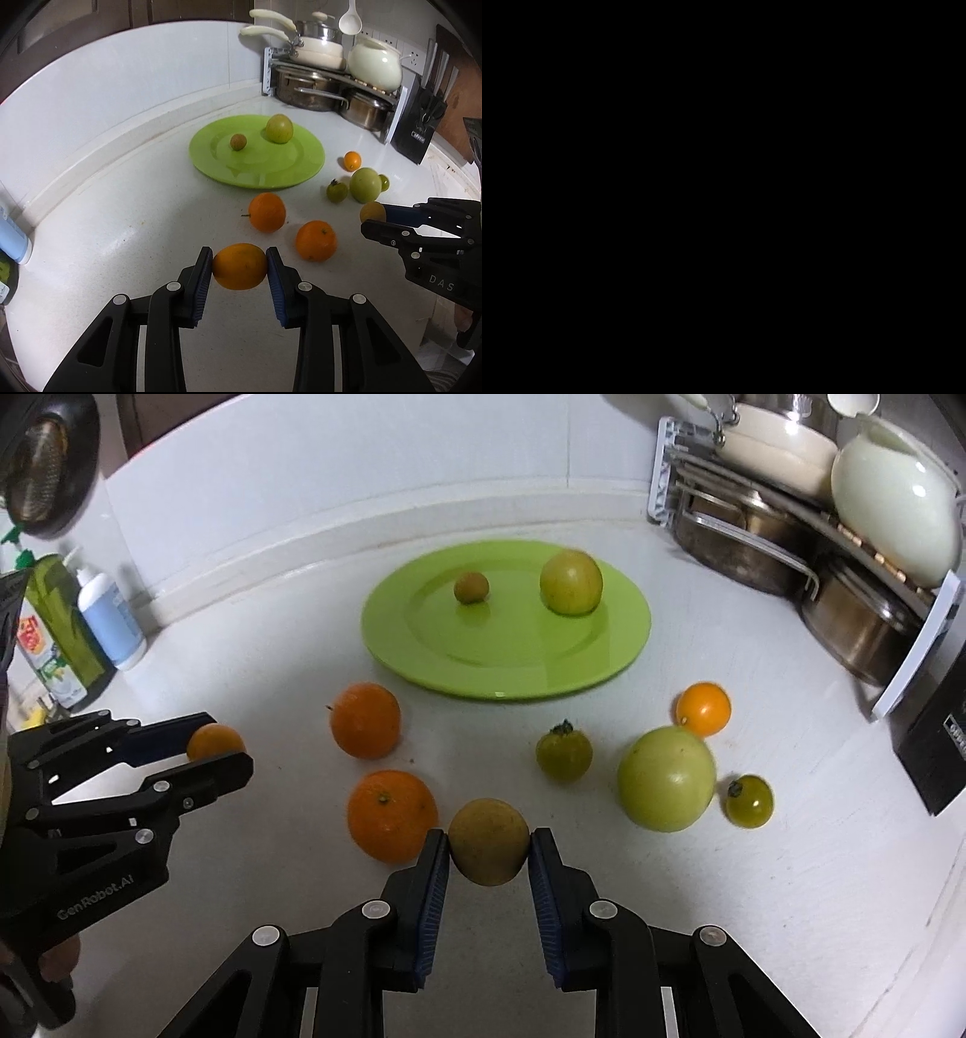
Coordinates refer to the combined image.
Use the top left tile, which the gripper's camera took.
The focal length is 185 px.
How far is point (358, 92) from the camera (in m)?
0.358
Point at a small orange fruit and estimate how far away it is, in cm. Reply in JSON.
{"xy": [240, 265], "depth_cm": 10.5}
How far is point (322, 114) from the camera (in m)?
0.445
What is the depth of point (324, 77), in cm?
36.6
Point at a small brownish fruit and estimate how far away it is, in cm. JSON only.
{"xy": [238, 141], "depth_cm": 28.7}
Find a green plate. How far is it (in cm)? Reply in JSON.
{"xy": [256, 168], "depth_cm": 26.6}
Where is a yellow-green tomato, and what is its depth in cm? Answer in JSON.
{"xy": [279, 128], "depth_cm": 28.9}
